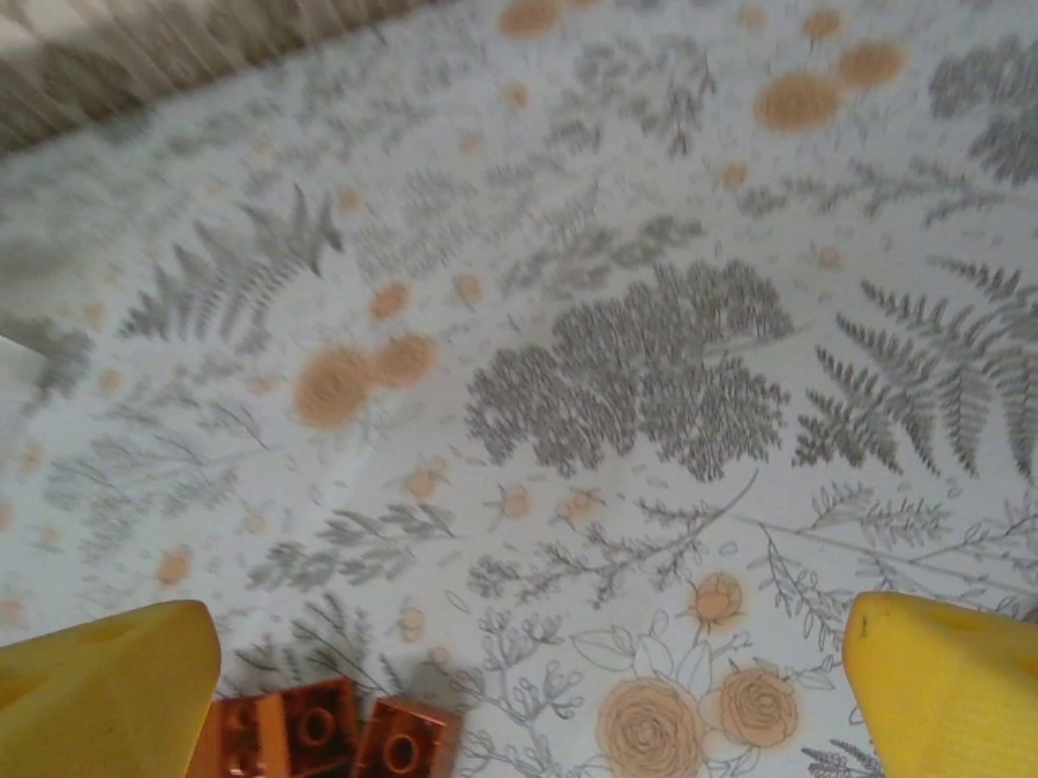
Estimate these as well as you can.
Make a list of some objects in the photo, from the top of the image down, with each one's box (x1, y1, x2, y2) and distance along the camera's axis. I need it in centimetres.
orange toy brick: [187, 678, 358, 778], 24.9 cm
orange toy brick: [352, 697, 461, 778], 24.1 cm

